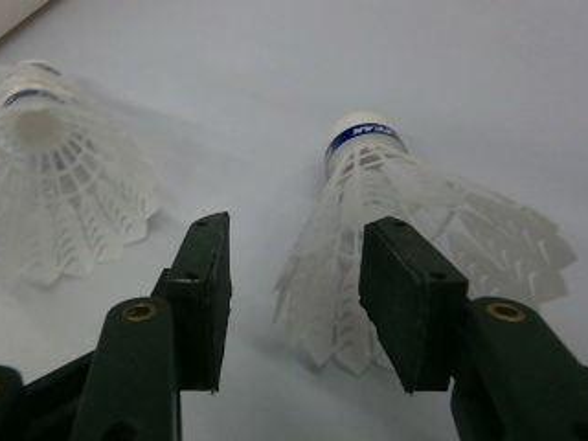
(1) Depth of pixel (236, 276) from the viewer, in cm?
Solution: 13.2 centimeters
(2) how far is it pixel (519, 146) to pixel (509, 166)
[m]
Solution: 0.011 meters
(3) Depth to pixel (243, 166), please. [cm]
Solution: 15.6 centimeters
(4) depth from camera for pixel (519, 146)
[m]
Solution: 0.151 meters
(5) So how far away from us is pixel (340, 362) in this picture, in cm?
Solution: 11.6 centimeters
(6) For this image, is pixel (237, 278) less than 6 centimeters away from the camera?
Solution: No
